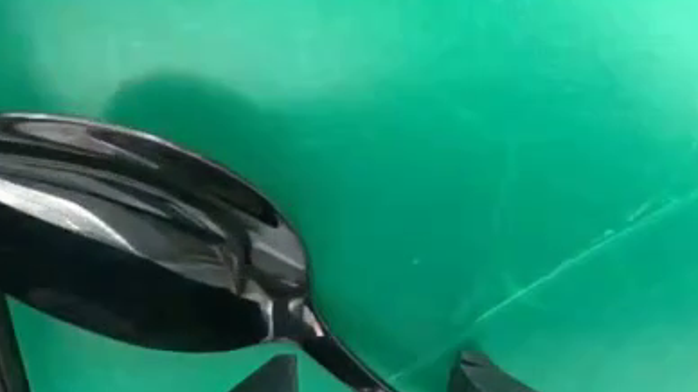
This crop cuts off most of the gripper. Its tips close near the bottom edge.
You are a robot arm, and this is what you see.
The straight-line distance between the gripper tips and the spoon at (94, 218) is 6 cm.
